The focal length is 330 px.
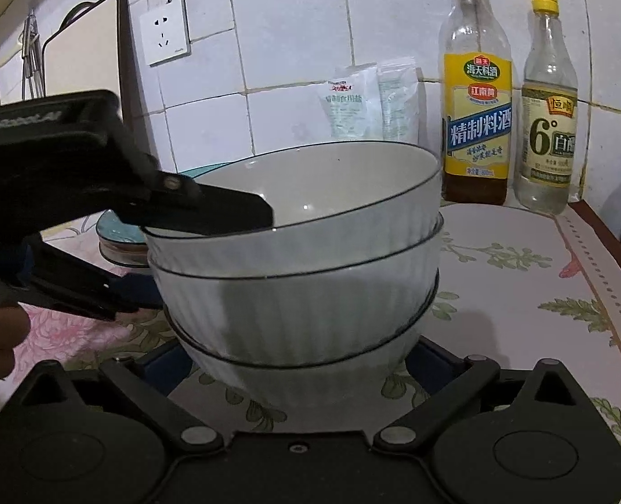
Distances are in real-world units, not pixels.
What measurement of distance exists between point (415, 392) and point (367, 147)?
0.389 ft

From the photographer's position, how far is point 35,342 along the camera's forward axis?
7.67 inches

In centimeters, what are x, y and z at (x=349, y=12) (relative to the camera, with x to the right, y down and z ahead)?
(4.9, -28.7, 32.7)

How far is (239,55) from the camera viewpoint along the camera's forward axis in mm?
395

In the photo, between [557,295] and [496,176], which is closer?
[557,295]

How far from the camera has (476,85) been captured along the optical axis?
10.87 inches

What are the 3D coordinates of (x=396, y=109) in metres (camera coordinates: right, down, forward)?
(0.097, -0.160, 0.345)

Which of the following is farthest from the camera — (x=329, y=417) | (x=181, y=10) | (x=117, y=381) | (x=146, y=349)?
(x=181, y=10)

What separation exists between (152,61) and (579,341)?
1.987 ft

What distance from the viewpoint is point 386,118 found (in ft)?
1.14

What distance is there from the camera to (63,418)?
0.05 meters

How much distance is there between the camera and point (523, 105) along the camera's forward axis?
289 millimetres

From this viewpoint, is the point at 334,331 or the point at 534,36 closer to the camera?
the point at 334,331

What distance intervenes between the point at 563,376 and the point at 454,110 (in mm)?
300

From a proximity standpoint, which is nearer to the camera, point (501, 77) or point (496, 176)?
point (501, 77)

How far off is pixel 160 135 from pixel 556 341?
57.7 centimetres

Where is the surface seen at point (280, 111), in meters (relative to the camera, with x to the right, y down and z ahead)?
(-0.039, -0.189, 0.421)

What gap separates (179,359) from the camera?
0.11m

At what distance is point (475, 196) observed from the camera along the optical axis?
33.1 centimetres

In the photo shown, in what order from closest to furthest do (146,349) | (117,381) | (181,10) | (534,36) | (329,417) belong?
1. (117,381)
2. (329,417)
3. (146,349)
4. (534,36)
5. (181,10)

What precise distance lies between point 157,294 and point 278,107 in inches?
13.31

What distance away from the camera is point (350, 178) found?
16.0 cm

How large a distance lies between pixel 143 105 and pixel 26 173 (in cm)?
50.6
